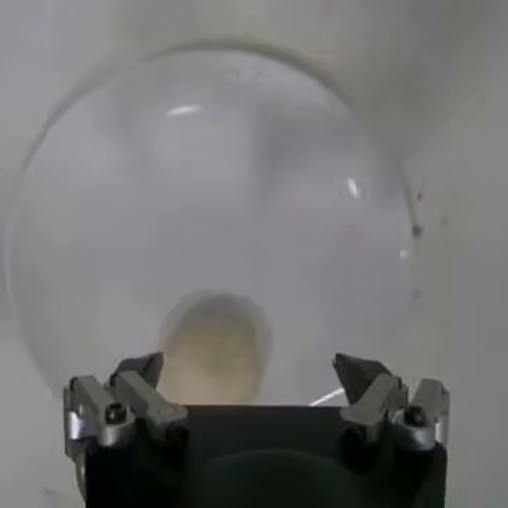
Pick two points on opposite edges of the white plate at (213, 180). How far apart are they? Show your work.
True size ≈ 30.8 cm
Edges: (15, 213), (410, 237)
Apparent size = √((410 - 15)² + (237 - 213)²) = 396 px
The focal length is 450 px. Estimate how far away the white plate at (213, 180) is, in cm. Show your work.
Distance = focal length · true size / apparent size = 450 · 30.8 / 396 = 35.0 cm
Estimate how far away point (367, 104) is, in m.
0.374
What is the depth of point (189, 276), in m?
0.360
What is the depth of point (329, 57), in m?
0.369
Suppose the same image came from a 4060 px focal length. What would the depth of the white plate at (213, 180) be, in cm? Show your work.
Distance = focal length · true size / apparent size = 4060 · 30.8 / 396 = 315.8 cm
